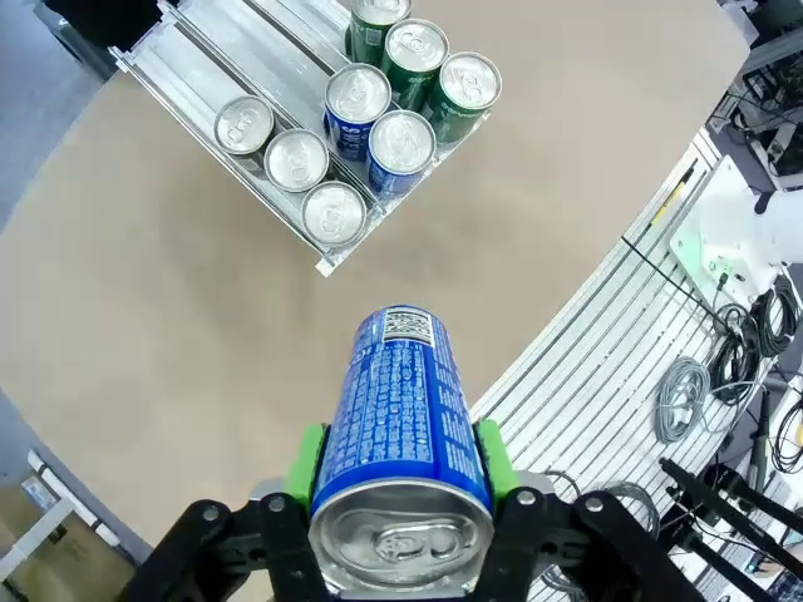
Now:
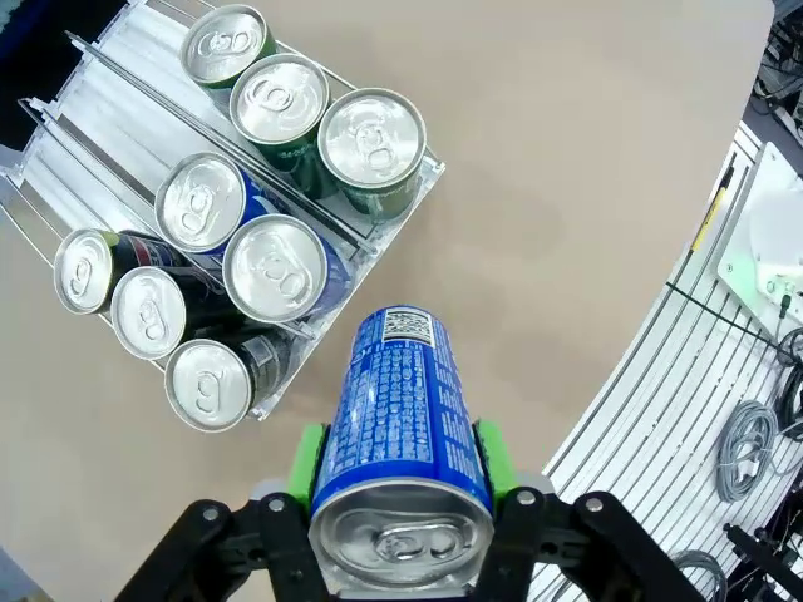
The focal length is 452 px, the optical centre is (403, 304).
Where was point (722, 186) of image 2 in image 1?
[682, 181]
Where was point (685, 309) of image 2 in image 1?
[640, 267]
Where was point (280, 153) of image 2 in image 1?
[407, 78]
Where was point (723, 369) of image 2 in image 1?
[666, 325]
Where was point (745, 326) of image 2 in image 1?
[689, 293]
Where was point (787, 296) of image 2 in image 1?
[725, 274]
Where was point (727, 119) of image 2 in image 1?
[690, 126]
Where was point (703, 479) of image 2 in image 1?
[642, 418]
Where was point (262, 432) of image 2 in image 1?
[321, 289]
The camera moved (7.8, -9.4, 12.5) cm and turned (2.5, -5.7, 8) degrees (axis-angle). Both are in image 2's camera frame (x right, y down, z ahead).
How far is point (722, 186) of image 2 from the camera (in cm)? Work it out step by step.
In image 1: (682, 181)
Lens distortion: too large to triangulate
Depth by eye ~ 50.0 cm
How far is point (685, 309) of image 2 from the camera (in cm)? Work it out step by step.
In image 1: (640, 267)
Lens distortion: too large to triangulate
Depth by eye ~ 50.1 cm
